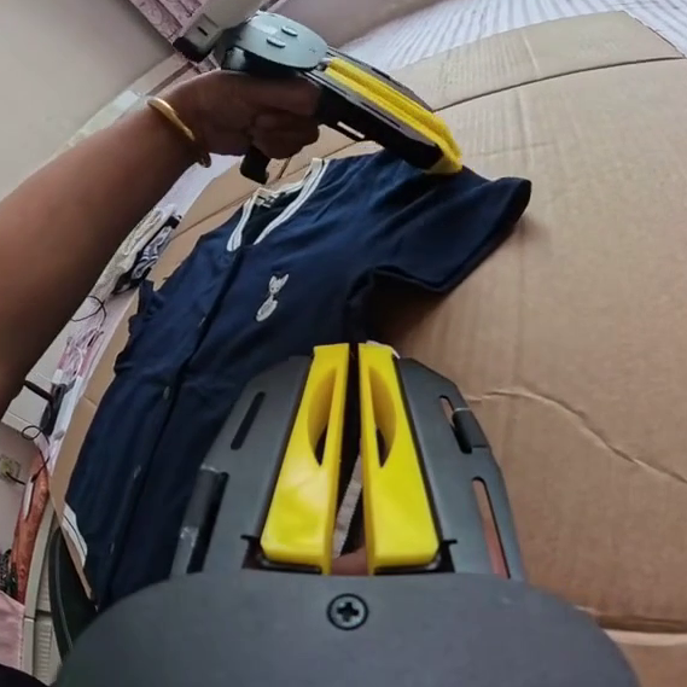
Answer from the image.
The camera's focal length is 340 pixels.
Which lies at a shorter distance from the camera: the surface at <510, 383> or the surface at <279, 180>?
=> surface at <510, 383>
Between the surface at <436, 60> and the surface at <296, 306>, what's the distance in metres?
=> 0.609
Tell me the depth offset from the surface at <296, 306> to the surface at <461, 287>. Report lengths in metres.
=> -0.097
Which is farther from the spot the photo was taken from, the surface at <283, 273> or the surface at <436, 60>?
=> surface at <436, 60>
